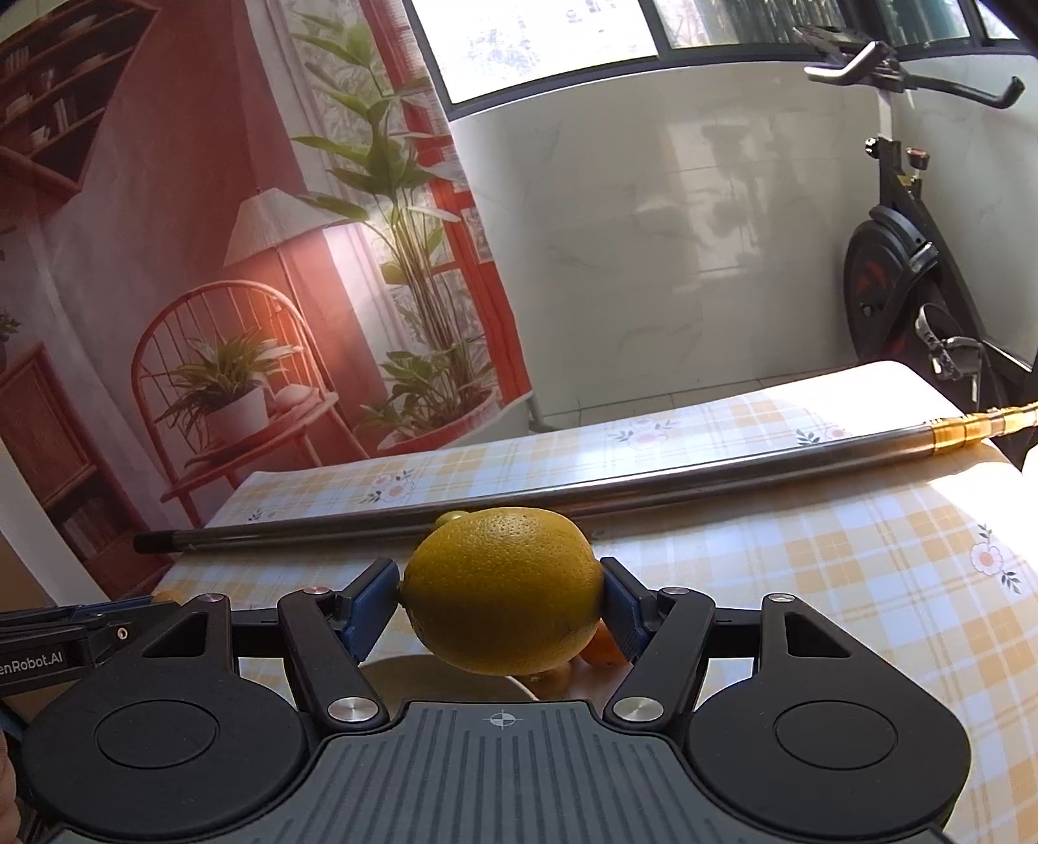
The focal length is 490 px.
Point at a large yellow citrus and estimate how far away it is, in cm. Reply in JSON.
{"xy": [503, 587], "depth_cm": 11.6}
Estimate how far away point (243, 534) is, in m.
0.501
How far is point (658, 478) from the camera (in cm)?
36.3
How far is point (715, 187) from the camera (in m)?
1.113
